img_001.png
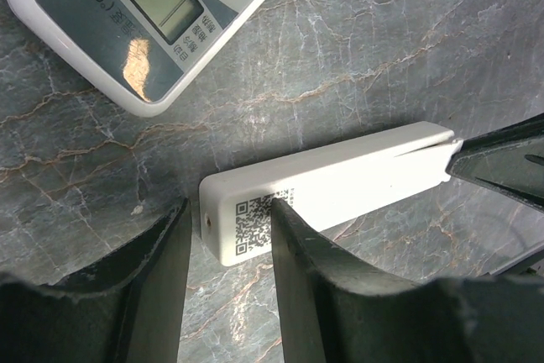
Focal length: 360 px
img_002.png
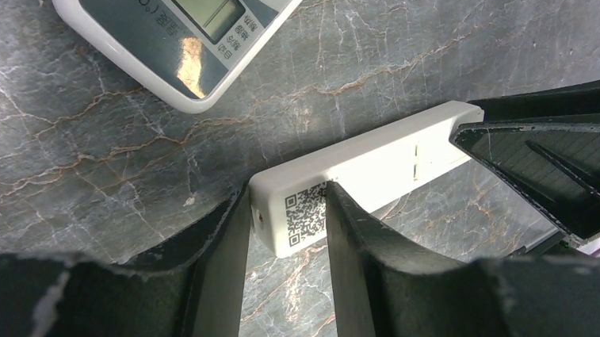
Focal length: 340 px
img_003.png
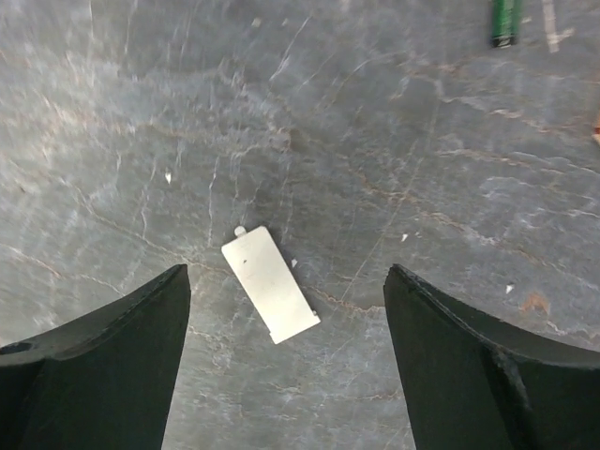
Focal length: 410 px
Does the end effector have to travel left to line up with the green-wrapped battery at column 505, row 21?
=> No
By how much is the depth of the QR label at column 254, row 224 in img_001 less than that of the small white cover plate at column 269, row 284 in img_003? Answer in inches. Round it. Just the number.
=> 2
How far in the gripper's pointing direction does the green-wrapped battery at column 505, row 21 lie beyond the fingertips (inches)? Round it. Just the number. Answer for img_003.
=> 4
